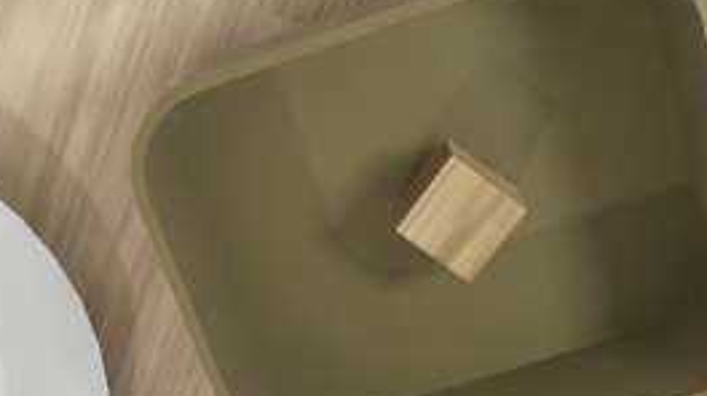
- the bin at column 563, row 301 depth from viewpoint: 41 centimeters.
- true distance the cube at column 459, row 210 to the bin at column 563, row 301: 7 centimeters.
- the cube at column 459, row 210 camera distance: 37 centimeters.
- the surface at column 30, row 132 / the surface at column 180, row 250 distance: 9 centimeters.
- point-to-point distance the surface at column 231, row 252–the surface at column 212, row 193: 2 centimeters.
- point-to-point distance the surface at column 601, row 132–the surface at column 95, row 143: 18 centimeters.
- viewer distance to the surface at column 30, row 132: 40 centimeters.
